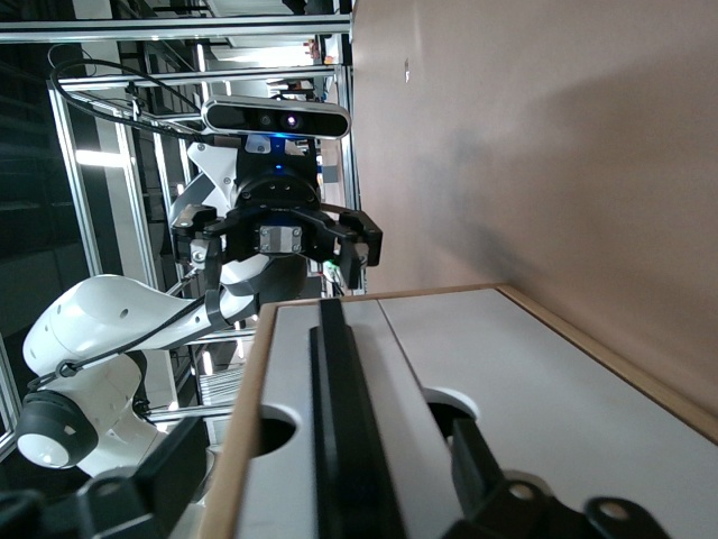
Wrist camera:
[request] Locate any bar with one point. It may not be in the frame, in which case answer "none".
[reply] 343,428
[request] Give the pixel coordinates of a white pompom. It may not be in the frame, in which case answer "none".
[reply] none
